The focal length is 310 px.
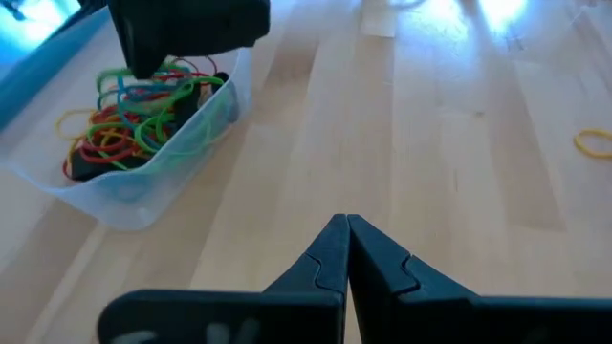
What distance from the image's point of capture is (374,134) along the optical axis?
0.990ft

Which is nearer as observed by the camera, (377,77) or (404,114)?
(404,114)

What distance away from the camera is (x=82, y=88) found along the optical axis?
33.5 centimetres

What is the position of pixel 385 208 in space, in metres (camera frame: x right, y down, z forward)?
(0.064, 0.028, 0.257)

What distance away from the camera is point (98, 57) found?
364mm

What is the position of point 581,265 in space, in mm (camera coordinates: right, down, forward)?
(206, 68, 231)

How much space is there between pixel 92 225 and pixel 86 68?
8.37 inches

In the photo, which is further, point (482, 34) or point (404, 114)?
point (482, 34)

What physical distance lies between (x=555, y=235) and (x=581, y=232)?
0.075 ft

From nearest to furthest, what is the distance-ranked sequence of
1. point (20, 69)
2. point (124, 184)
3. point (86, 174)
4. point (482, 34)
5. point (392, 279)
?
point (392, 279) < point (124, 184) < point (86, 174) < point (20, 69) < point (482, 34)

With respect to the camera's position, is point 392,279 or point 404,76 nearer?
point 392,279

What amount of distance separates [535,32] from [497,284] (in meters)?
0.356

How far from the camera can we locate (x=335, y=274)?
6.5 centimetres

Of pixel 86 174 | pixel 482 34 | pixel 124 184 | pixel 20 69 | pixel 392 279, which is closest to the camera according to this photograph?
pixel 392 279

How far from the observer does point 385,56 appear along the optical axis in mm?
369

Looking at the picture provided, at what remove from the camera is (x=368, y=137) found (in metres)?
0.299

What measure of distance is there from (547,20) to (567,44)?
0.054m

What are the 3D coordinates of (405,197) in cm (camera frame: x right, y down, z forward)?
(8.3, 1.8, 26.3)

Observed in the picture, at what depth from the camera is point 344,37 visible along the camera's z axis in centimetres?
39.0

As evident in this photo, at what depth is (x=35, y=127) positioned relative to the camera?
0.992 feet

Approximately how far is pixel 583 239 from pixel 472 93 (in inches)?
6.79

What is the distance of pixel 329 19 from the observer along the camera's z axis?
41.3 centimetres

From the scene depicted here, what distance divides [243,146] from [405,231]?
163mm
